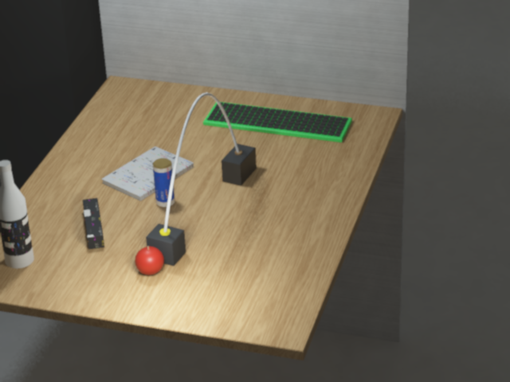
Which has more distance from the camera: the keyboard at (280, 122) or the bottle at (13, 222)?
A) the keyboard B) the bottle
A)
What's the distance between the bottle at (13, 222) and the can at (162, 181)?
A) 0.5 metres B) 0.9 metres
A)
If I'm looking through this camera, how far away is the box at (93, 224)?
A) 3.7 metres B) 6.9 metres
A)
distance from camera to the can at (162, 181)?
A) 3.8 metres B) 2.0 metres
A)
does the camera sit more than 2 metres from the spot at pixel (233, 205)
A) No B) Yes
B)
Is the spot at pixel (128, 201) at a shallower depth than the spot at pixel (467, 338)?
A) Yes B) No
A)
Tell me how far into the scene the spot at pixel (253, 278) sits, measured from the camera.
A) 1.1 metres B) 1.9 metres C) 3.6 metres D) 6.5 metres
C)
